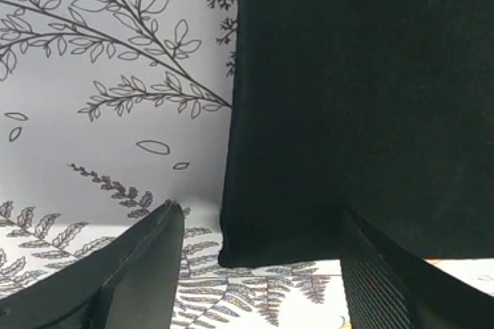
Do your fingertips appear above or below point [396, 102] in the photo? Below
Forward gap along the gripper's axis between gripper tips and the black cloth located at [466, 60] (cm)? 1.6 centimetres
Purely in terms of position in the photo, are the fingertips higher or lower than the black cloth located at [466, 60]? Lower
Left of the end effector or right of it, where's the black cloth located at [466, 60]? Right
